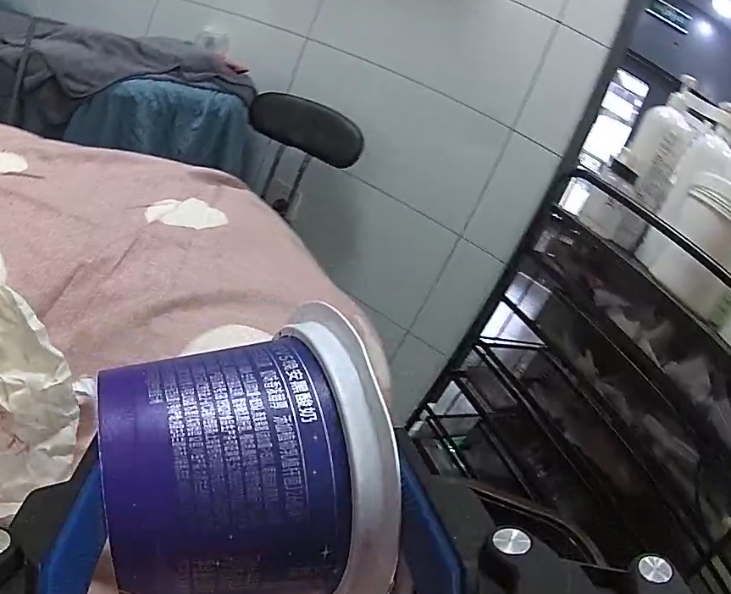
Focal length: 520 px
What distance separates the purple cup at (234, 476) from the camera, in millimeters? About 97 millimeters
Which has the lower depth value, the point at (319, 581) or the point at (574, 352)? The point at (319, 581)
What's the range from the camera to the point at (675, 221), in millimeters? About 587 millimeters
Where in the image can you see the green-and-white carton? No green-and-white carton in view, so I can't say.
